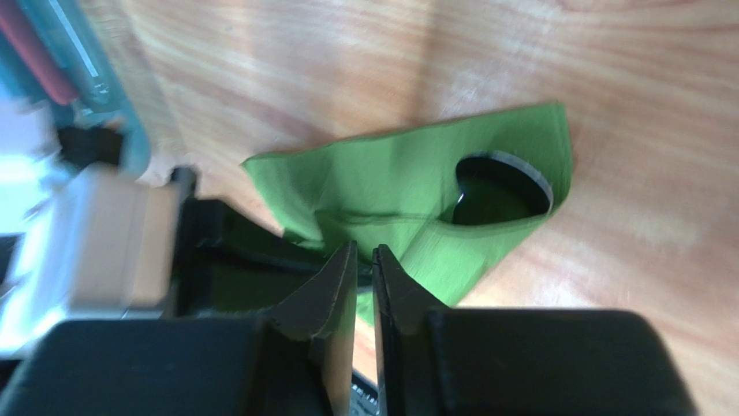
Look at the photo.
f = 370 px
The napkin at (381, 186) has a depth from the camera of 19 cm.
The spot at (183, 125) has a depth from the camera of 30 cm.
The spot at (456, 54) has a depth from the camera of 13 cm.
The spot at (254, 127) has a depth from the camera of 24 cm.
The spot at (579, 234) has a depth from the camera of 14 cm.
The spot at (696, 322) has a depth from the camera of 13 cm.
